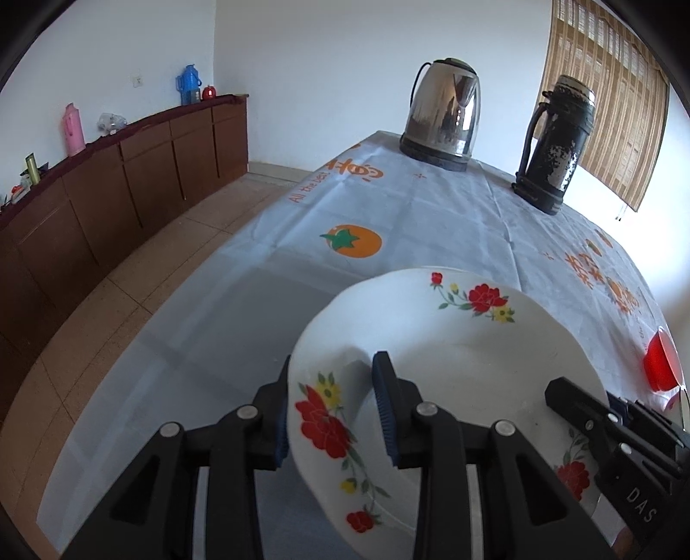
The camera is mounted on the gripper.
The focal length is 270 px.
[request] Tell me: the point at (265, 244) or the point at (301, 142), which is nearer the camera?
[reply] Comparing the point at (265, 244) with the point at (301, 142), the nearer to the camera is the point at (265, 244).
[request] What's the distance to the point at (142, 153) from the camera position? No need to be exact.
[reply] The point at (142, 153) appears at a camera distance of 111 cm.
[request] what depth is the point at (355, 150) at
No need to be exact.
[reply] The picture puts the point at (355, 150) at a depth of 46 cm.
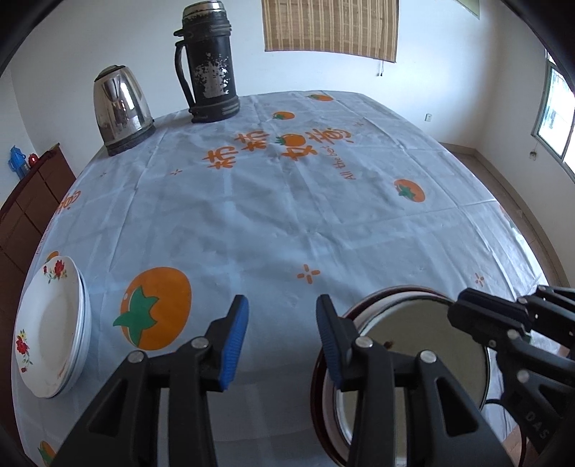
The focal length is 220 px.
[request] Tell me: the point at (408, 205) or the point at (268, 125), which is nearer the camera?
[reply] Comparing the point at (408, 205) with the point at (268, 125), the nearer to the camera is the point at (408, 205).
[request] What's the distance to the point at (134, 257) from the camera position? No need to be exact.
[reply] The point at (134, 257) appears at a camera distance of 22 cm.
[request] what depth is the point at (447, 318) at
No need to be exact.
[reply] The picture puts the point at (447, 318) at a depth of 11 cm.
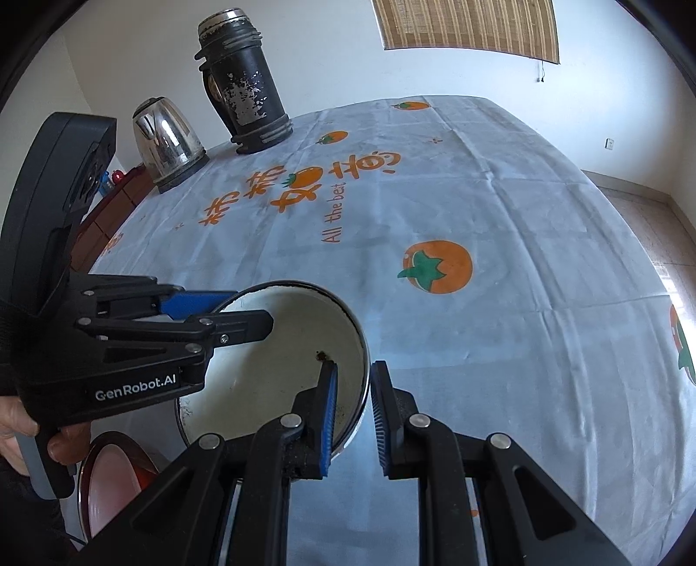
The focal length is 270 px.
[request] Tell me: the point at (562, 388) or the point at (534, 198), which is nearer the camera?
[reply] Comparing the point at (562, 388) with the point at (534, 198), the nearer to the camera is the point at (562, 388).
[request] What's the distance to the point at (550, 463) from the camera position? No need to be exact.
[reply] The point at (550, 463) appears at a camera distance of 9 cm.
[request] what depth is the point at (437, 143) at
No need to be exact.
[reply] The picture puts the point at (437, 143) at a depth of 32 cm.
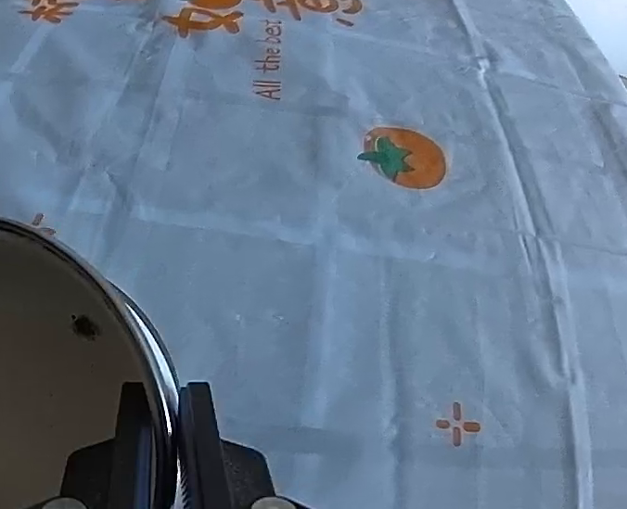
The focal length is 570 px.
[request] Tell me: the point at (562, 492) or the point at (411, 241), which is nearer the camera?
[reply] Comparing the point at (562, 492) with the point at (411, 241), the nearer to the camera is the point at (562, 492).
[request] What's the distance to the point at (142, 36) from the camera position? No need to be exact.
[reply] The point at (142, 36) appears at a camera distance of 38 cm.
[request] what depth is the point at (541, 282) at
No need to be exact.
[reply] The picture puts the point at (541, 282) at a depth of 30 cm.
